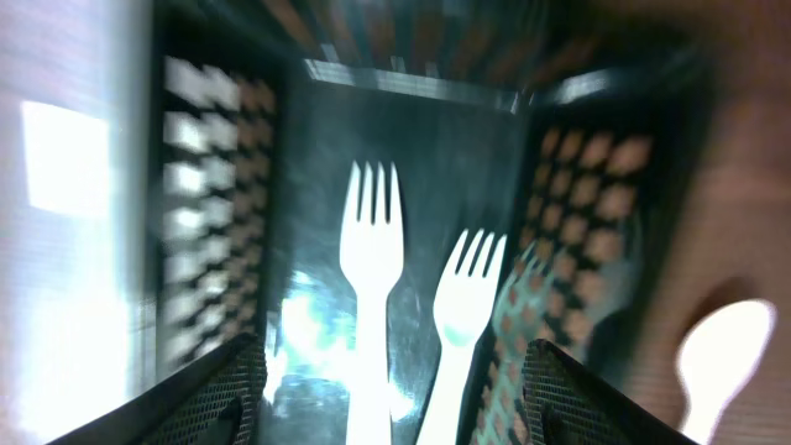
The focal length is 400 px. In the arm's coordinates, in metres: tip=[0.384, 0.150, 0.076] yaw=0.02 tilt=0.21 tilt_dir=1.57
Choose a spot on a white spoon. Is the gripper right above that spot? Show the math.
White spoon: pixel (723, 345)
Spot straight below the gripper: (392, 263)
Error right in the image: about 0.156 m
Error up in the image: about -0.044 m
Image right, in the arm's axes = (cos(yaw), sin(yaw)) = (cos(0.02), sin(0.02)) = (1.000, 0.020)
Image up, in the arm's axes = (-sin(yaw), cos(yaw)) = (-0.020, 1.000)
Move = error right * image right + error up * image up = 0.156 * (1.000, 0.020) + (-0.044) * (-0.020, 1.000) = (0.157, -0.041) m
Target = tip + move = (0.384, 0.150) + (0.157, -0.041) = (0.541, 0.109) m
Distance to move = sqrt(0.157^2 + (-0.041)^2) = 0.162 m
Lined up (within 0.02 m)? 0.162 >= 0.02, so no
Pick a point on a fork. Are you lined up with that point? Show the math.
Fork: pixel (372, 236)
Spot straight below the gripper: (392, 263)
Error right in the image: about -0.009 m
Error up in the image: about 0.011 m
Image right, in the arm's axes = (cos(yaw), sin(yaw)) = (cos(0.02), sin(0.02)) = (1.000, 0.020)
Image up, in the arm's axes = (-sin(yaw), cos(yaw)) = (-0.020, 1.000)
Move = error right * image right + error up * image up = -0.009 * (1.000, 0.020) + 0.011 * (-0.020, 1.000) = (-0.009, 0.011) m
Target = tip + move = (0.384, 0.150) + (-0.009, 0.011) = (0.375, 0.161) m
Distance to move = sqrt((-0.009)^2 + 0.011^2) = 0.014 m
Lined up (within 0.02 m)? 0.014 < 0.02, so yes
